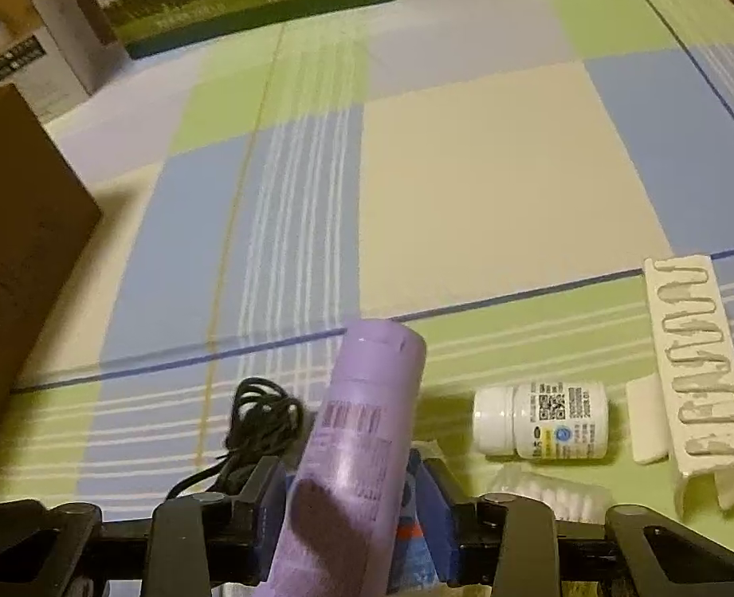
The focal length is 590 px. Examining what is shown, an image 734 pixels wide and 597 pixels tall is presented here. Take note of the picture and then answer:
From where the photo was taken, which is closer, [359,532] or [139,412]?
[359,532]

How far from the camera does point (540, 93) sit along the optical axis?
13.20 inches

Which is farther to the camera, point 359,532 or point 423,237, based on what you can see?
point 423,237

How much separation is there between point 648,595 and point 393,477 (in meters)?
0.089

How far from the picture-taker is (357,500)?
0.140 metres

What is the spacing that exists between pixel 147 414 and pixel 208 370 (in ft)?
0.123

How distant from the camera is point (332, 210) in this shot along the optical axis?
31.9cm

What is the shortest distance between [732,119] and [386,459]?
0.937ft

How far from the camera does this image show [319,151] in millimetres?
354

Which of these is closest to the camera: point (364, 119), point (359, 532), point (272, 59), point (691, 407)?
point (359, 532)

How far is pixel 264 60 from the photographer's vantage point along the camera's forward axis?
1.473 feet

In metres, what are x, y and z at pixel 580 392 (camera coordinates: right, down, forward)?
(0.073, 0.031, 0.193)

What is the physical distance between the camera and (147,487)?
0.800ft

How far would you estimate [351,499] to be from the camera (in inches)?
5.49

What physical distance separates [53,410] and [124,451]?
64 millimetres

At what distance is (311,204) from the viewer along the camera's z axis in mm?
325

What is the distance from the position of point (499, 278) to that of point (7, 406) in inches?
11.03

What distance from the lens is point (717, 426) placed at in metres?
0.154

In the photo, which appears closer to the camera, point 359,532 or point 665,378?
point 359,532

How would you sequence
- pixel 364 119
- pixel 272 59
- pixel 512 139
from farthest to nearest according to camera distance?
pixel 272 59 → pixel 364 119 → pixel 512 139

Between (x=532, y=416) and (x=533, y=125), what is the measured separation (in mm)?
190

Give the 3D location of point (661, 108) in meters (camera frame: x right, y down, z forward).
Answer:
(0.170, -0.111, 0.303)

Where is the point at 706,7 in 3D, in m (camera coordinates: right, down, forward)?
(0.255, -0.221, 0.357)
